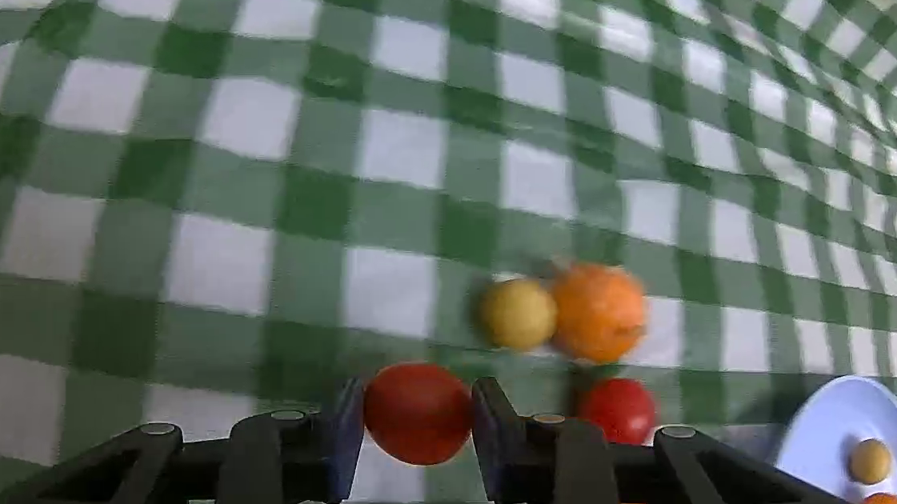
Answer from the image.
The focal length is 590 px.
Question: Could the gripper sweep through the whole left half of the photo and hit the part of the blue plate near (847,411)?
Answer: no

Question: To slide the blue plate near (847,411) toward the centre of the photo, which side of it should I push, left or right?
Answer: right

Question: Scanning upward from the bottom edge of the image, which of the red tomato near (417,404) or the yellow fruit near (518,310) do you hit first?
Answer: the red tomato

